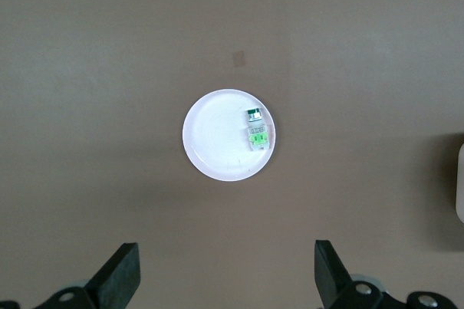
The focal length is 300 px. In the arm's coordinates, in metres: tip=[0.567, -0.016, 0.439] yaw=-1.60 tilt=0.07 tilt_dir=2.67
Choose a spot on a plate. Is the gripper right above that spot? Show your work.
Plate: pixel (215, 136)
Spot straight below the gripper: (249, 134)
Gap right in the picture ~ -0.068 m
Gap up in the picture ~ -0.006 m
Picture right, in the arm's axes = (cos(yaw), sin(yaw)) = (cos(-1.60), sin(-1.60)) = (-0.029, -1.000)
Picture up, in the arm's axes = (-sin(yaw), cos(yaw)) = (1.000, -0.029)
Move = gap right * picture right + gap up * picture up = -0.068 * (-0.029, -1.000) + (-0.006) * (1.000, -0.029) = (-0.004, 0.068) m
Target = tip + move = (0.567, -0.016) + (-0.004, 0.068) = (0.563, 0.052) m
Distance to move = sqrt((-0.004)**2 + 0.068**2) = 0.068 m
Lined up (within 0.02 m)? 0.068 >= 0.02, so no
